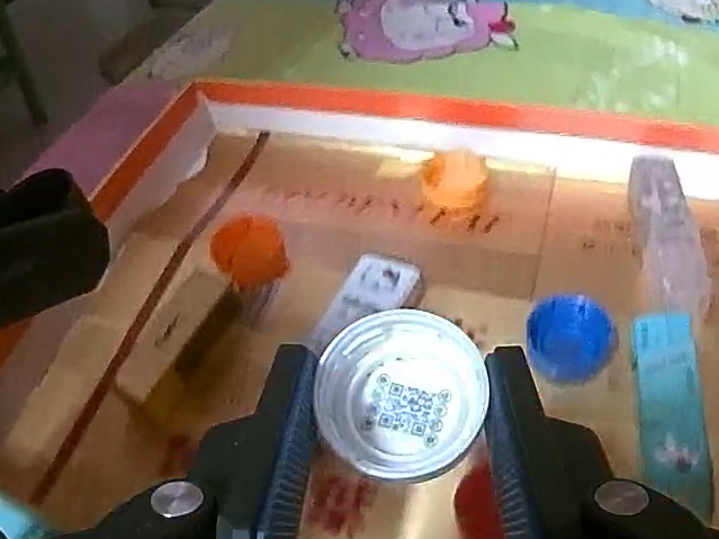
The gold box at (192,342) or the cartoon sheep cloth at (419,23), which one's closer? the gold box
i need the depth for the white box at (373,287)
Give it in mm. 252 millimeters
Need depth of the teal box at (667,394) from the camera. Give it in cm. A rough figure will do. 21 centimeters
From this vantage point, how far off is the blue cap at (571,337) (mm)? 228 millimeters
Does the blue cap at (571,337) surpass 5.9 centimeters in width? no
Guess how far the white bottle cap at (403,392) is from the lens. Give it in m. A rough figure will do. 0.12 meters
